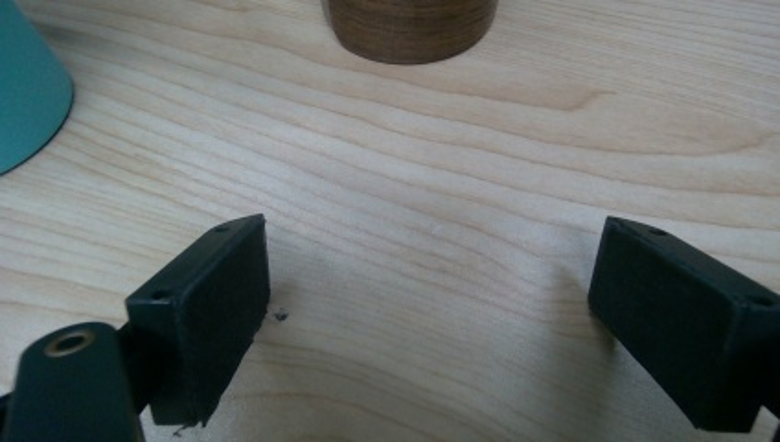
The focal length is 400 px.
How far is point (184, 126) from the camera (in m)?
0.128
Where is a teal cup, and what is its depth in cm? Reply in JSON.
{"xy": [35, 87], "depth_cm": 11.9}
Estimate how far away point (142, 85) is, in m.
0.137
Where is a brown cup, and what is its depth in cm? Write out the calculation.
Pixel: (394, 32)
Opposite edges: (335, 32), (484, 32)
Apparent size = 484 - 335 = 149 px
Actual size ~ 5.2 cm
Depth = focal length * actual size / apparent size = 400 * 5.2 / 149 = 14.0 cm
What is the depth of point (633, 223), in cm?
8.1
